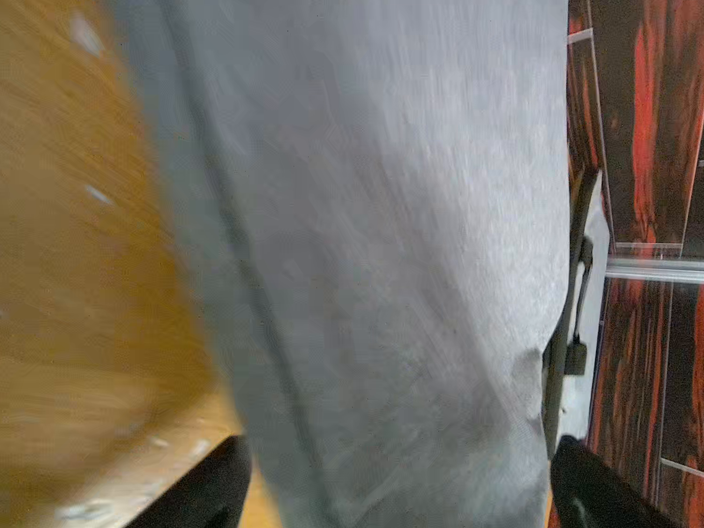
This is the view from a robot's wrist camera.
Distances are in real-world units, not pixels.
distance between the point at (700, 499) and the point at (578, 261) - 44.2cm.
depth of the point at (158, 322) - 10.4cm.
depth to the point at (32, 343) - 8.6cm.
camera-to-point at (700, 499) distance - 43.0cm.
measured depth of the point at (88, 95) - 9.0cm.
